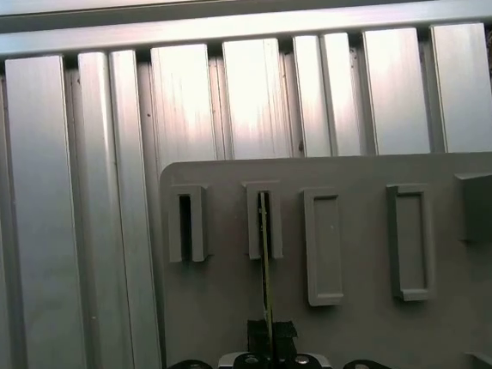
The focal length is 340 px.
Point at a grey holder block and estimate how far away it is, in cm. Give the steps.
Location: (410, 212)
Edges: (408, 185), (414, 300)
Apparent span = sqrt((414 - 408)^2 + (300 - 185)^2) = 115 px
Actual span: about 5.8 cm
Depth = focal length * actual span / apparent span = 340 * 5.8 / 115 = 17.1 cm
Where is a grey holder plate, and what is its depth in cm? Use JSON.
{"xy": [379, 279], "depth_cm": 17.9}
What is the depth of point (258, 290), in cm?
17.7
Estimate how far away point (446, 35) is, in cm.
19.2
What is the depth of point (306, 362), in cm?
11.1
